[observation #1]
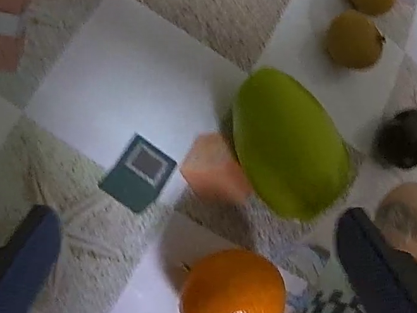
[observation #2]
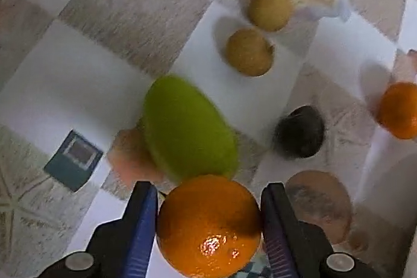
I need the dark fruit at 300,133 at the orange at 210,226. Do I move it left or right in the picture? left
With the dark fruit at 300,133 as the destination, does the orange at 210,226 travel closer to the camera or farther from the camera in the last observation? farther
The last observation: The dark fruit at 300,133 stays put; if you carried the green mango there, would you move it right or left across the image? right
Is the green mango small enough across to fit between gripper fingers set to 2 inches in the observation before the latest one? yes
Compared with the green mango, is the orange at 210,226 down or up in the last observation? down
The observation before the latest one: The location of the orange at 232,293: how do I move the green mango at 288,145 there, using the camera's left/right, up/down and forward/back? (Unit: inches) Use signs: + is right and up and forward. -0.7, -1.8, -0.5
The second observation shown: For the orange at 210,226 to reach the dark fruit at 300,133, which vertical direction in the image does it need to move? up
